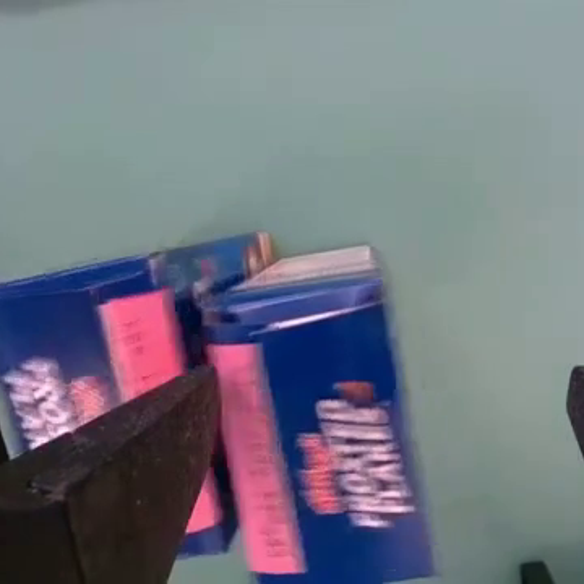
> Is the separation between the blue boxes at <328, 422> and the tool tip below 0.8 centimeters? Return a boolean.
false
